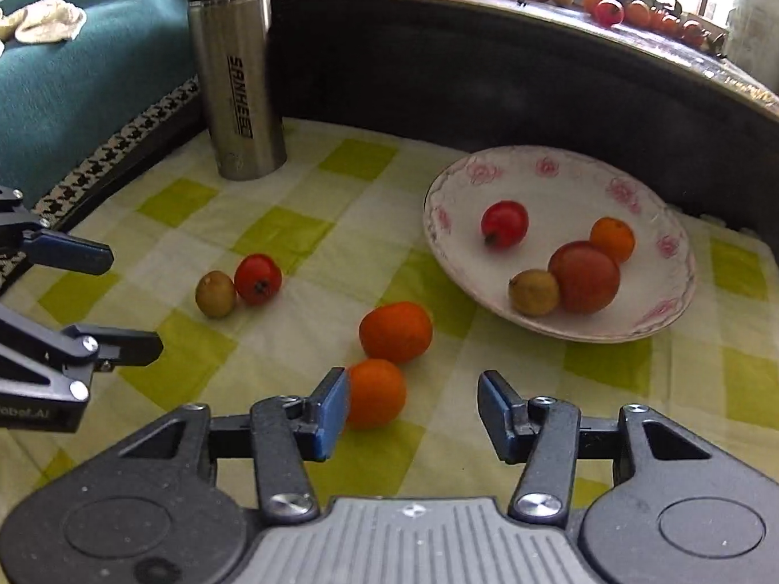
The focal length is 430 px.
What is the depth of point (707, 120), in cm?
25.4
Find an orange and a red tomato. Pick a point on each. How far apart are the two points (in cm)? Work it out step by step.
Orange: at (375, 382), depth ≈ 18.2 cm
Red tomato: at (258, 278), depth ≈ 22.5 cm
Gap in the image plane ≈ 8.3 cm
Depth gap = 22.5 − 18.2 = 4.3 cm
Straight-line distance = √(gap in the image plane² + depth gap²) = √(8.3² + 4.3²) = 9.3 cm
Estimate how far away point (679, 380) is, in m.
0.21
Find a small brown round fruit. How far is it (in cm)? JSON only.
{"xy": [216, 294], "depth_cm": 21.8}
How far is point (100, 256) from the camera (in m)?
0.17
